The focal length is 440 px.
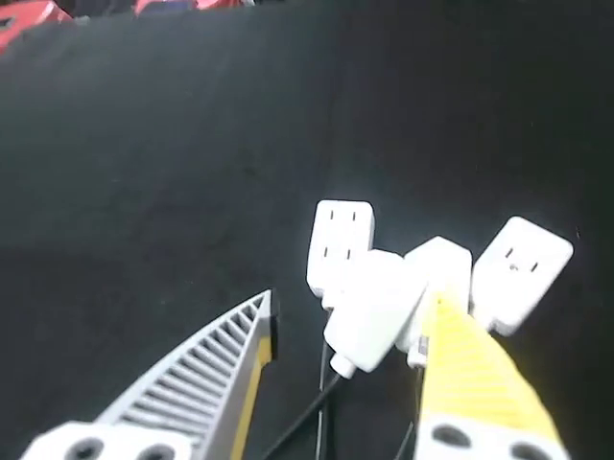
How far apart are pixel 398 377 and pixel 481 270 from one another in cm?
6.3

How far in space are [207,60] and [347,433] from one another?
12.46 inches

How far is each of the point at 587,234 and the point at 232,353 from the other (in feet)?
0.679

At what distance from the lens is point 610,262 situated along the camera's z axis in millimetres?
216

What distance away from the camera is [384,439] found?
19.1 cm

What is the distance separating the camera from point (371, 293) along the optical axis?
7.75 inches

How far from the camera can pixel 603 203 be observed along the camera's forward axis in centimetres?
23.4

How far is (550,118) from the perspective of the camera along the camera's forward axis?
273 millimetres

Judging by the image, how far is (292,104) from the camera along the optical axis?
32.7 centimetres

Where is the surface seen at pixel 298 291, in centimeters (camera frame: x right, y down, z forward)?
(0.1, 3.7, 23.8)

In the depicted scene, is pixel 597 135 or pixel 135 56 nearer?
pixel 597 135

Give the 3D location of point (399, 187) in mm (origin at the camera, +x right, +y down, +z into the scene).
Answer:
(62, -23, 265)

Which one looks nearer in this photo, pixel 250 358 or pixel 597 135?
pixel 250 358

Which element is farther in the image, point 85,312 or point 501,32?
point 501,32

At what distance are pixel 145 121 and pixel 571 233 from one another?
0.304 metres

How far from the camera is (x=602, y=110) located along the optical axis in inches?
10.59

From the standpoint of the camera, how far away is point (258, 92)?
343mm
